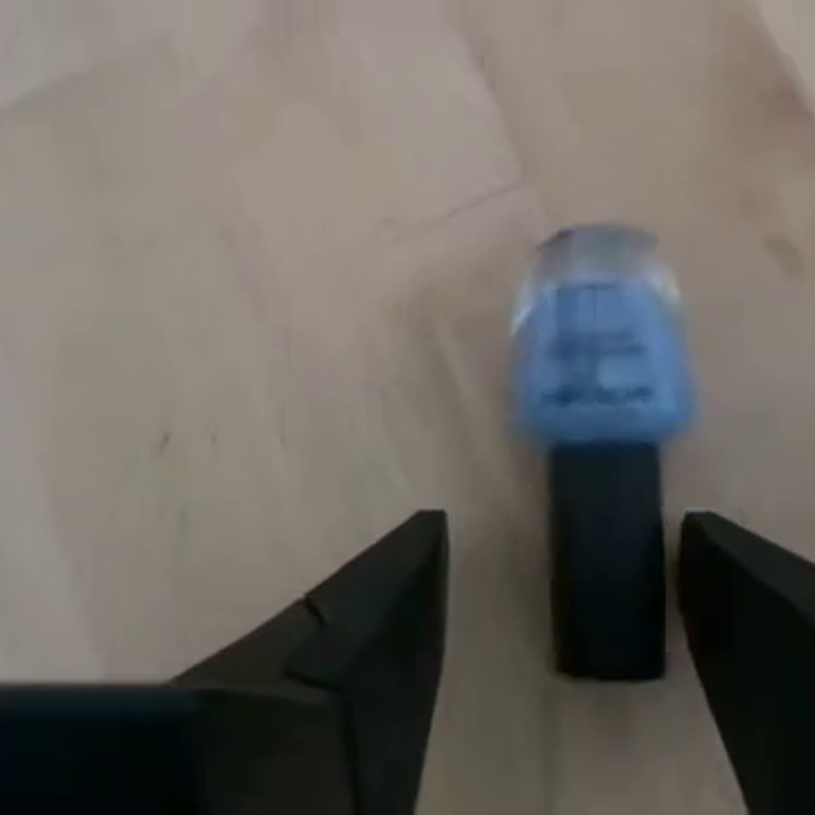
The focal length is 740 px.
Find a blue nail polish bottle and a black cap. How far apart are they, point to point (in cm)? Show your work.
Blue nail polish bottle: pixel (603, 363), depth ≈ 9.4 cm
Black cap: pixel (607, 542), depth ≈ 10.0 cm
Offset across the image ≈ 2.4 cm
Depth offset = 10.0 − 9.4 = 0.6 cm
Distance = √(offset across the image² + depth offset²) = √(2.4² + 0.6²) = 2.5 cm
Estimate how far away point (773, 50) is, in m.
0.122
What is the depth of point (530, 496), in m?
0.110
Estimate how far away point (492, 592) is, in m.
0.108
